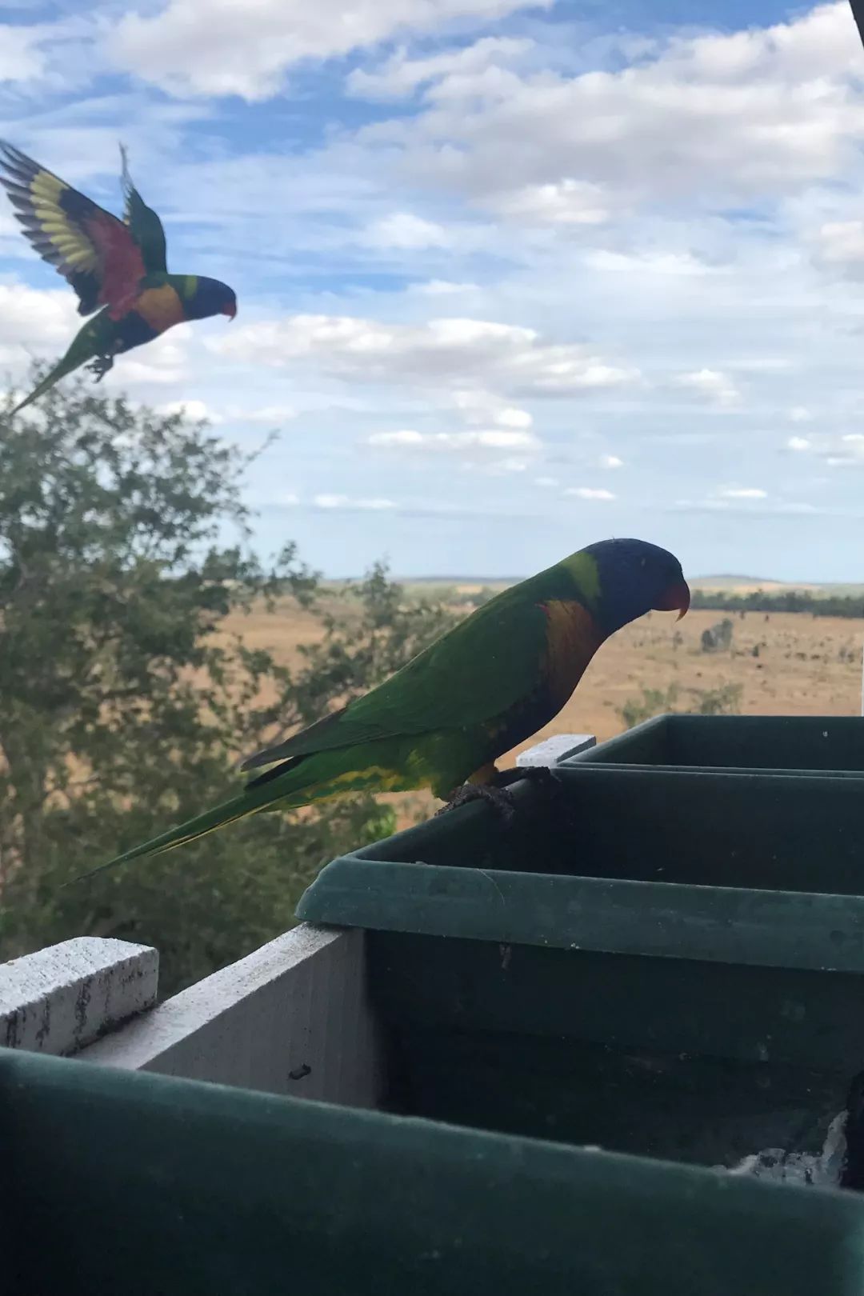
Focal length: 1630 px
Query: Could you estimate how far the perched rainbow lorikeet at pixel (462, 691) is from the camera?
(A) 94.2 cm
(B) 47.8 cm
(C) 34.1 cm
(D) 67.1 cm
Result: D
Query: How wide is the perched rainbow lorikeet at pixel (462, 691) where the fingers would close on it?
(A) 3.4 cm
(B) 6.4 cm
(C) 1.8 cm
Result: B
